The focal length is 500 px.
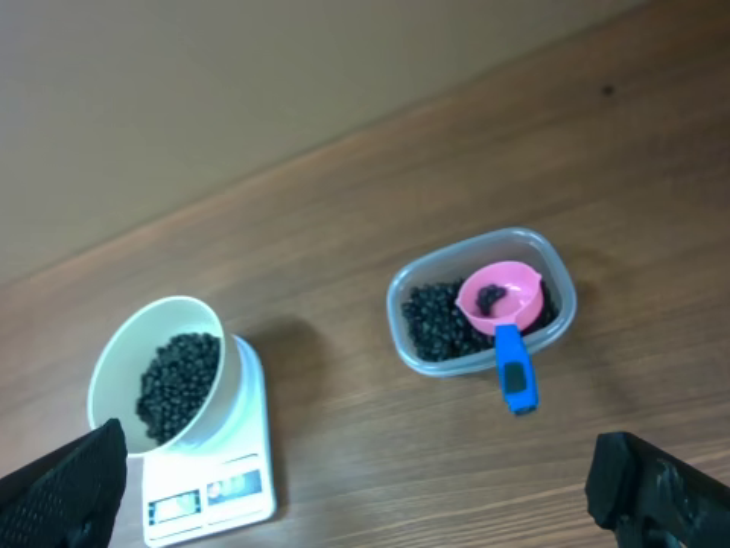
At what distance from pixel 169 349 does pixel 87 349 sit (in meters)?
0.22

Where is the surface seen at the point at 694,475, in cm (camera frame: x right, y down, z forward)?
(4.9, 3.0, 7.2)

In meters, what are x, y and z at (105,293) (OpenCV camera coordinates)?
(-0.393, 0.029, 0.744)

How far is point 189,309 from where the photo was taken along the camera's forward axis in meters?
0.54

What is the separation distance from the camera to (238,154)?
71.2 centimetres

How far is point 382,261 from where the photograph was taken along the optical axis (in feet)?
1.92

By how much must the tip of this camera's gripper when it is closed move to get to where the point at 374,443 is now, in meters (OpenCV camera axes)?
(0.010, 0.133, 0.391)

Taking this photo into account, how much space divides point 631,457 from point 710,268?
0.45m

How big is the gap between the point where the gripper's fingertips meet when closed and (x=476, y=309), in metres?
0.40

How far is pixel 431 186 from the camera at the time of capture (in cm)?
61.1

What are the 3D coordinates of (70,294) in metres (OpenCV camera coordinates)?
(-0.464, 0.032, 0.774)

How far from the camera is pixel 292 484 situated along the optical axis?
1.632 feet

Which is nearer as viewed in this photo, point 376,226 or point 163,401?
point 163,401

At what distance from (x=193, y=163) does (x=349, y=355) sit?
378 millimetres

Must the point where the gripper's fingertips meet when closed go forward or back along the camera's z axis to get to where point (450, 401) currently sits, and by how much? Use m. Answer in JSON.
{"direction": "forward", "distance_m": 0.384}

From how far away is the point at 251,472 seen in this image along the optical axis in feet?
1.63

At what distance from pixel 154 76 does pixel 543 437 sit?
1.922ft

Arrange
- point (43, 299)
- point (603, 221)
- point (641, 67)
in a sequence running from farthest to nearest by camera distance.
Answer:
point (43, 299) > point (641, 67) > point (603, 221)

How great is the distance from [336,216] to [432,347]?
255 millimetres

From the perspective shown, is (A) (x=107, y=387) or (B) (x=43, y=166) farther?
(B) (x=43, y=166)

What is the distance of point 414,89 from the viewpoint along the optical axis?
0.67 metres

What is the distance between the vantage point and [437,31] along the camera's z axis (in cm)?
60.9

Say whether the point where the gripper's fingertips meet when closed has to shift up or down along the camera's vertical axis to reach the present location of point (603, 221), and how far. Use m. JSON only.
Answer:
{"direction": "up", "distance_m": 0.089}

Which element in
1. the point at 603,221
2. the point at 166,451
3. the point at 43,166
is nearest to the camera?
the point at 166,451

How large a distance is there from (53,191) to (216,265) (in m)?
0.27

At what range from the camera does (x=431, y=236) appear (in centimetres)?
57.6
